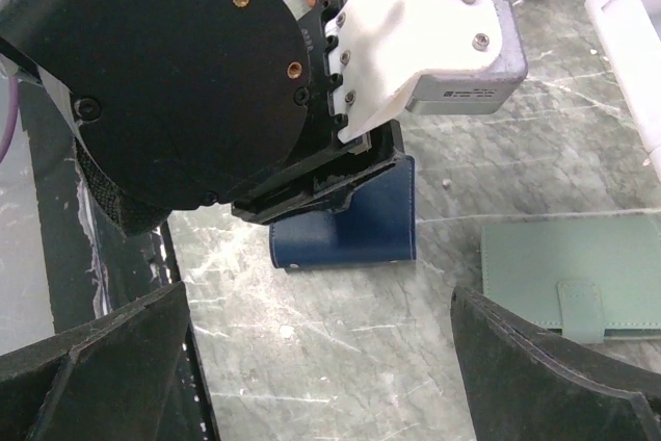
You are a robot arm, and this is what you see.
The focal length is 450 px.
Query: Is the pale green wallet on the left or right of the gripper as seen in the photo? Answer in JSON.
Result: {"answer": "right"}
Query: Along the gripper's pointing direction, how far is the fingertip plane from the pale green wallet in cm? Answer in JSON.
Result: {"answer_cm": 7.5}
